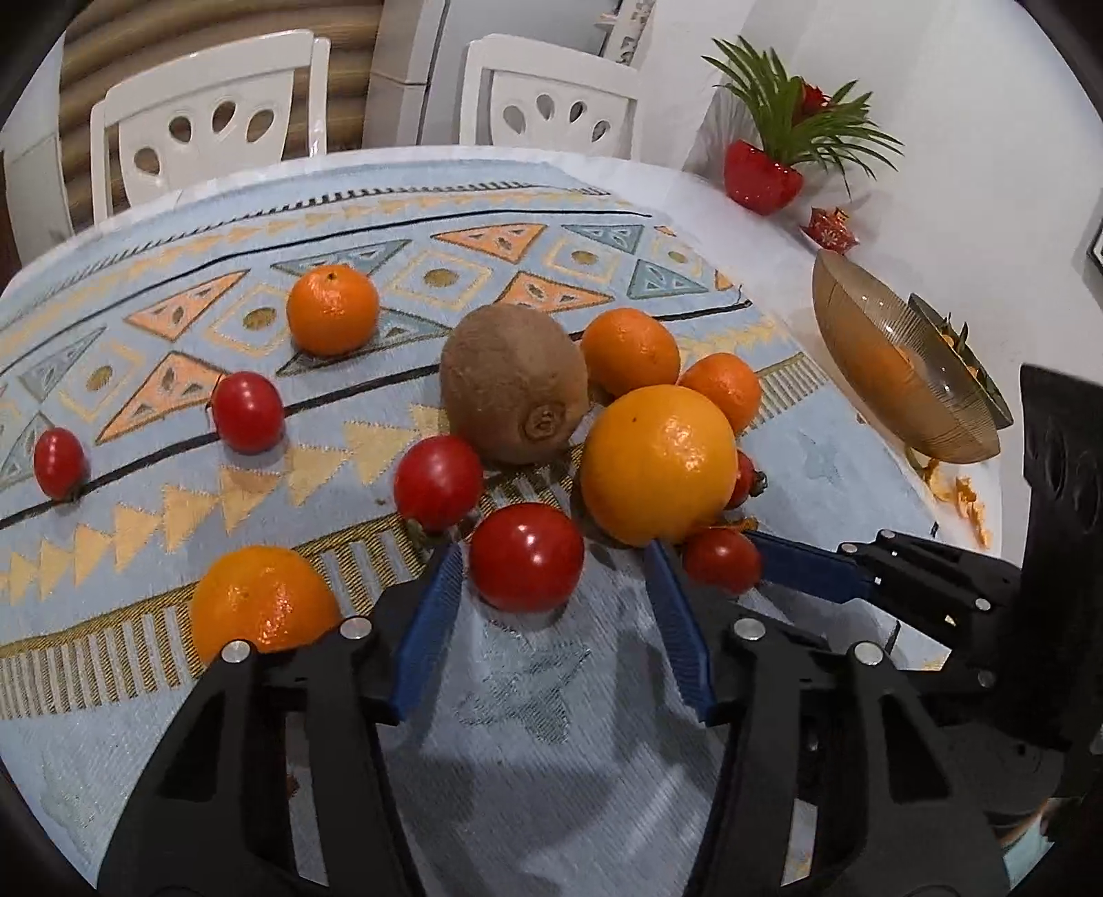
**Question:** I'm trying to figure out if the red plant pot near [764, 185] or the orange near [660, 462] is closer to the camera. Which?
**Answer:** The orange

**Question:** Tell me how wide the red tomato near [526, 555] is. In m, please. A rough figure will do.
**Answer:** 0.03 m

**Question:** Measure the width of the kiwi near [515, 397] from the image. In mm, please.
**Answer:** 47 mm

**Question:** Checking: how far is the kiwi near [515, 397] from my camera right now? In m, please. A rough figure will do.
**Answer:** 0.12 m

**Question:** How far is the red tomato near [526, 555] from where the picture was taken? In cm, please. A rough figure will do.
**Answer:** 11 cm

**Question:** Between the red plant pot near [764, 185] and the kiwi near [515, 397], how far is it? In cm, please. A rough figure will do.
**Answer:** 72 cm

